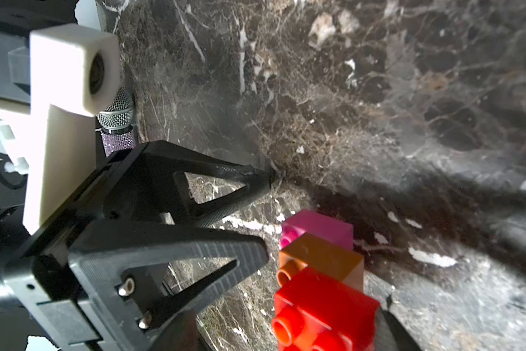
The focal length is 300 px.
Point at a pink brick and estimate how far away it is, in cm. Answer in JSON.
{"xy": [310, 221], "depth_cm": 14.9}
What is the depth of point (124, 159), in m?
0.182
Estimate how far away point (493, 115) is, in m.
0.093
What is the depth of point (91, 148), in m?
0.160
